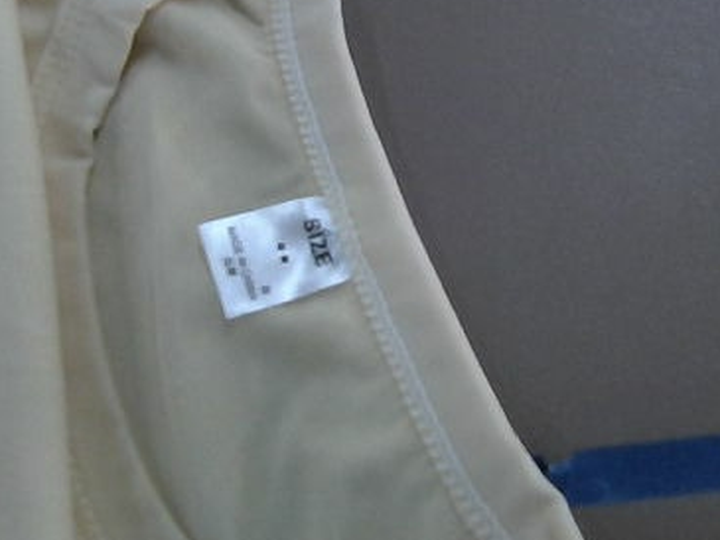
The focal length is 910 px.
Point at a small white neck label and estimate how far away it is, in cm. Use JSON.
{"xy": [273, 255], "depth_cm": 18.4}
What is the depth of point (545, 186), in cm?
19.4
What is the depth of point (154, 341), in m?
0.179
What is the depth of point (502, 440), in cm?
16.6
